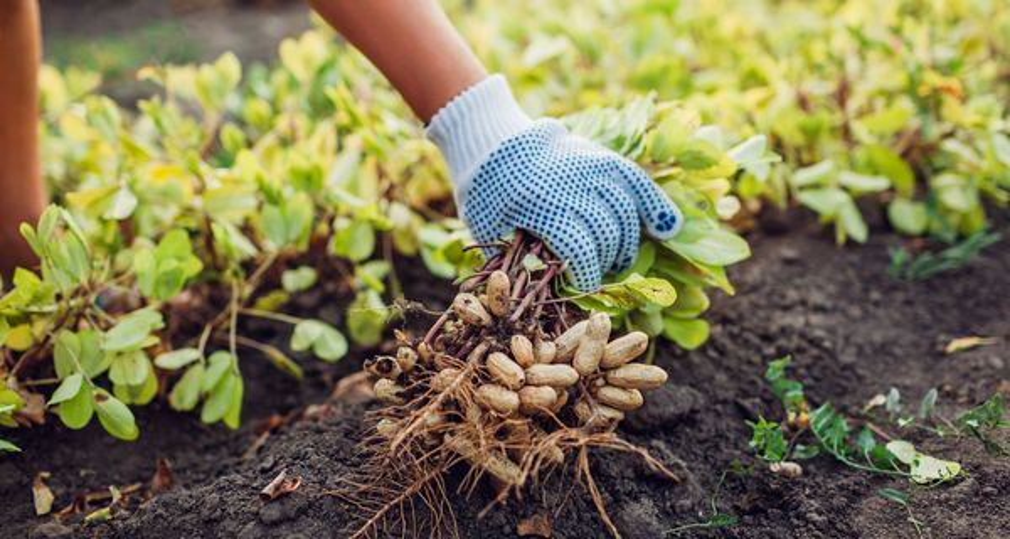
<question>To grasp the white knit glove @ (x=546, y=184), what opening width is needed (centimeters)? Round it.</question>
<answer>Close to 10 centimeters.</answer>
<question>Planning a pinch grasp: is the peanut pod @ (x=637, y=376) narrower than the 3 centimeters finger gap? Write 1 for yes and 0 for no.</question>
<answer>1</answer>
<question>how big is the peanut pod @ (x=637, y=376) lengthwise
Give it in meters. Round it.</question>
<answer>Roughly 0.04 meters.</answer>
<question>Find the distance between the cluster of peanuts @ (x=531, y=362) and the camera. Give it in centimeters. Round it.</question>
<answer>Looks like 96 centimeters.</answer>
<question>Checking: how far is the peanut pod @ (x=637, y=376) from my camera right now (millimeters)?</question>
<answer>Roughly 965 millimeters from the viewpoint.</answer>
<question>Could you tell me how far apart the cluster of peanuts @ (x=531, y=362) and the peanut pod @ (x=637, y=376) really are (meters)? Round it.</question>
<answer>Close to 0.07 meters.</answer>
